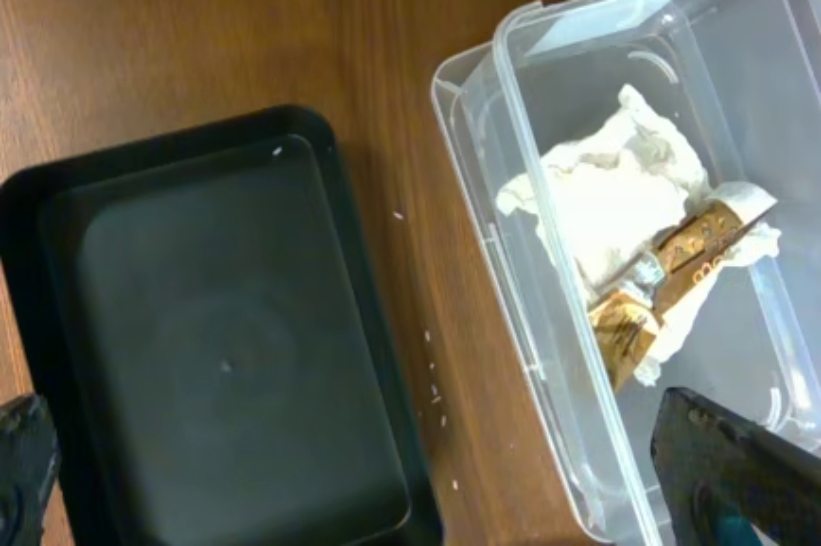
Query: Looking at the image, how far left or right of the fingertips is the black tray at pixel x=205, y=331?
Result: That's 9.3 cm left.
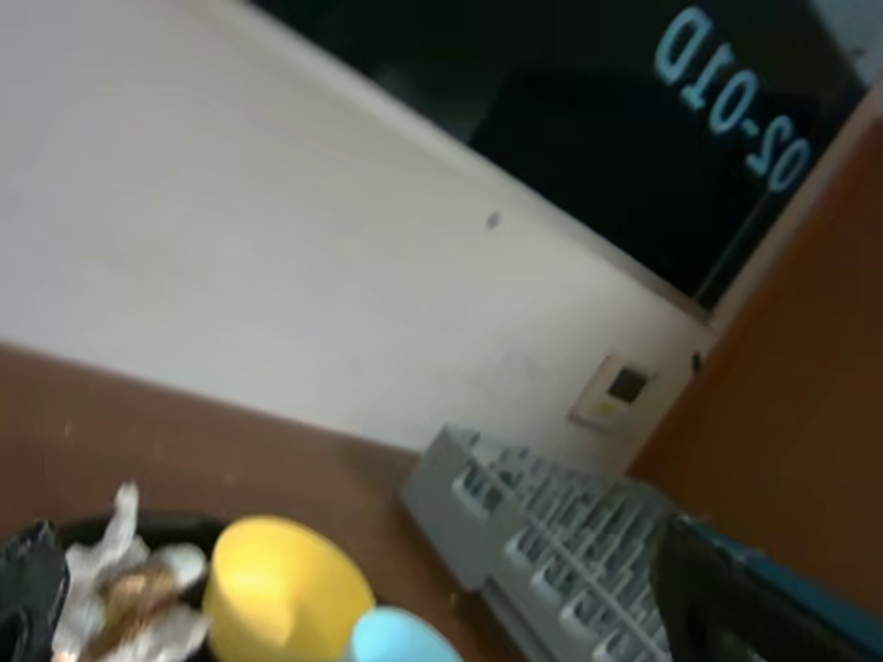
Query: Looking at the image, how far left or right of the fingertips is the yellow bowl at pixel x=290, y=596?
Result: That's 5.4 cm left.
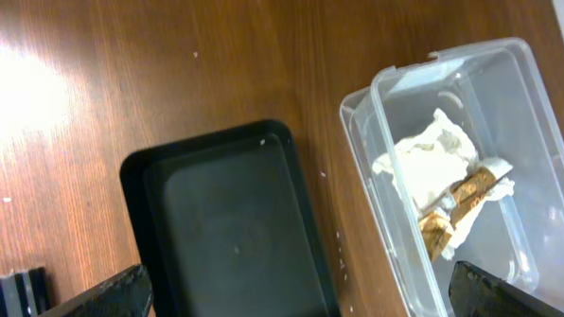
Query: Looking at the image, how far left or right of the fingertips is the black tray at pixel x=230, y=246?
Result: That's 8.7 cm left.
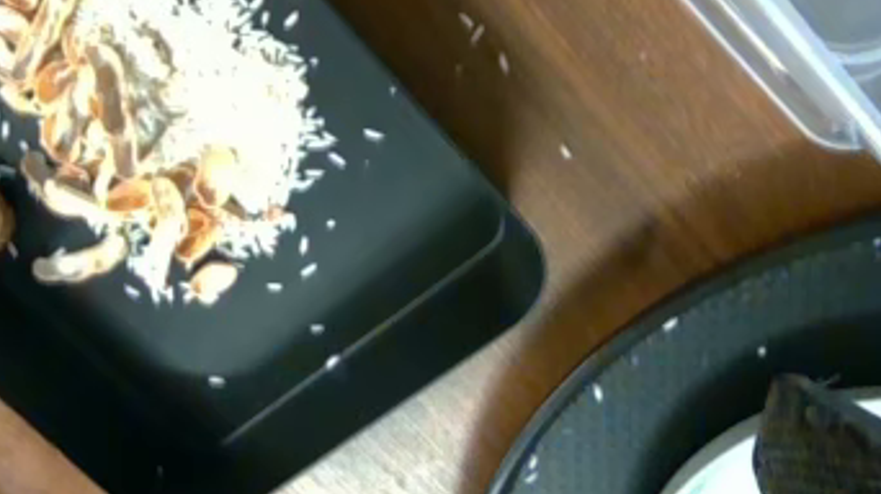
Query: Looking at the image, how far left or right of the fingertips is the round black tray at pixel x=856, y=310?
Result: That's 18.4 cm right.
